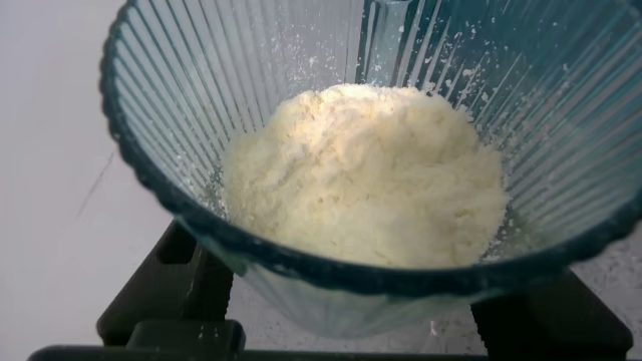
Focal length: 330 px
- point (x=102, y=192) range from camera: 336 mm
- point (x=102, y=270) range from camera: 375 mm
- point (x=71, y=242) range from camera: 351 mm
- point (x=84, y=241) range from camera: 355 mm
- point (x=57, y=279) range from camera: 369 mm
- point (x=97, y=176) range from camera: 332 mm
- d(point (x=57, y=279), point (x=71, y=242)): 57 mm
